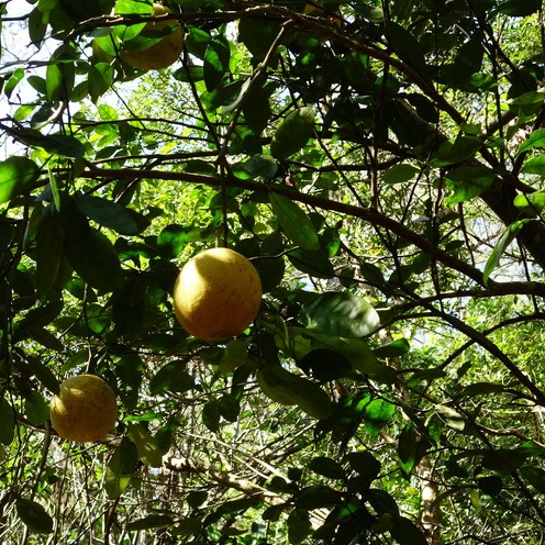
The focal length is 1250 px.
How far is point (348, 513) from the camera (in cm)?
142.4
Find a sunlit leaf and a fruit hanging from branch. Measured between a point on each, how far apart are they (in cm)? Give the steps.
Sunlit leaf: pixel (341, 315), depth ≈ 117.8 cm
Fruit hanging from branch: pixel (84, 409), depth ≈ 144.5 cm
Gap in the image plane ≈ 29.4 cm
Depth gap = 144.5 - 117.8 = 26.7 cm
Straight-line distance = sqrt(gap in the image plane^2 + depth gap^2) = sqrt(29.4^2 + 26.7^2) = 39.7 cm
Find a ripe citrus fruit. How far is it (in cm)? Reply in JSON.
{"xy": [217, 295], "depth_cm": 115.2}
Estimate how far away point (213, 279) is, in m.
1.155
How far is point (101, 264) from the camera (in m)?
1.141
